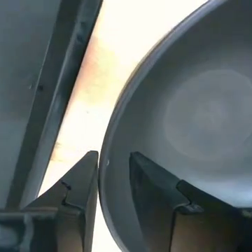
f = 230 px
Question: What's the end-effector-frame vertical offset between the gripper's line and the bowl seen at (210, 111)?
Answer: up 1.4 centimetres

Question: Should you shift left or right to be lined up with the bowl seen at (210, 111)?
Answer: right

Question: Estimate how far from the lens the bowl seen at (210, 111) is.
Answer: 14.2 centimetres

